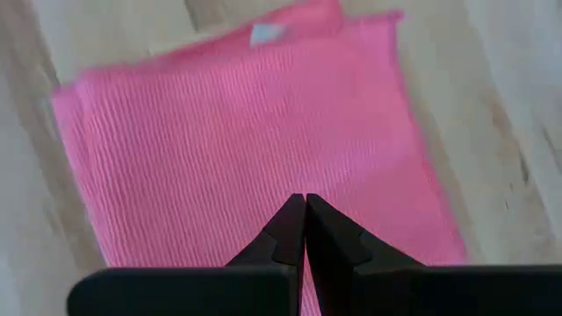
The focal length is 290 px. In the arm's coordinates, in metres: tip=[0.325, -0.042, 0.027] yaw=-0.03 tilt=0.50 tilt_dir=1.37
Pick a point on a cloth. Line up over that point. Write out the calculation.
Cloth: pixel (255, 140)
Spot straight below the gripper: (289, 204)
Error right in the image ≈ -0.019 m
Error up in the image ≈ 0.033 m
Image right, in the arm's axes = (cos(yaw), sin(yaw)) = (cos(-0.03), sin(-0.03)) = (1.000, -0.030)
Image up, in the arm's axes = (-sin(yaw), cos(yaw)) = (0.030, 1.000)
Move = error right × image right + error up × image up = -0.019 × (1.000, -0.030) + 0.033 × (0.030, 1.000) = (-0.018, 0.034) m
New position = tip + move = (0.325, -0.042) + (-0.018, 0.034) = (0.307, -0.008) m
Length of the move = √((-0.018)² + 0.034²) = 0.038 m
Already lined up (within 0.02 m)? 0.038 ≥ 0.02, so no
